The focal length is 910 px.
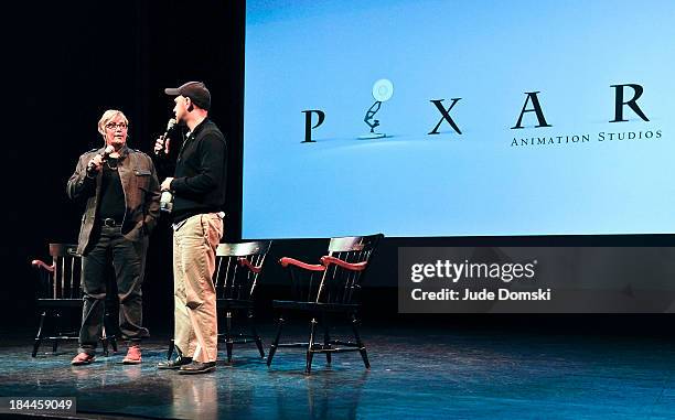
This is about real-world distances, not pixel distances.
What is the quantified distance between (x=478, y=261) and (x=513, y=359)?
2.06 metres

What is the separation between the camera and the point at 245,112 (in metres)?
7.90

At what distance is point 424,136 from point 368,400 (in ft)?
12.8

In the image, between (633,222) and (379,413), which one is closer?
(379,413)

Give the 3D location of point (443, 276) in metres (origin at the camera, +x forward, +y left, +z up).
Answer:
(7.10, -0.83, -0.52)

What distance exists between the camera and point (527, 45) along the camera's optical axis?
667cm

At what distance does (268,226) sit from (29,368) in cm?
348

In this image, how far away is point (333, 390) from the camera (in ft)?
12.0

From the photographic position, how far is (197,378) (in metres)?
3.96

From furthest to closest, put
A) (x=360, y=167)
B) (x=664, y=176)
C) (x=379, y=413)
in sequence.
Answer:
(x=360, y=167)
(x=664, y=176)
(x=379, y=413)

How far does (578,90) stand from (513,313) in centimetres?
179

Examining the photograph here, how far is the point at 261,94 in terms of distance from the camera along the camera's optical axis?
308 inches

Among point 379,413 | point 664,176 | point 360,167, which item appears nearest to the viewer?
point 379,413

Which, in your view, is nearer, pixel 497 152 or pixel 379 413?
pixel 379 413

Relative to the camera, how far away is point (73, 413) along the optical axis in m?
3.07

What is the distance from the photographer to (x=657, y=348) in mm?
5598

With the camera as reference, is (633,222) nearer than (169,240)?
Yes

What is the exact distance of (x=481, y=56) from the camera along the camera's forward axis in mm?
6848

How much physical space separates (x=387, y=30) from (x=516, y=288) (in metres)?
2.27

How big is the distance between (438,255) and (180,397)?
12.7ft

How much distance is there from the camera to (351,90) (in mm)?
7375

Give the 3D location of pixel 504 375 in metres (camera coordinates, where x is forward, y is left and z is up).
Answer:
(4.23, -0.78, -0.77)

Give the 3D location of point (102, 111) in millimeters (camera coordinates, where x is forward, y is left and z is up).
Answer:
(7766, 2017, 841)
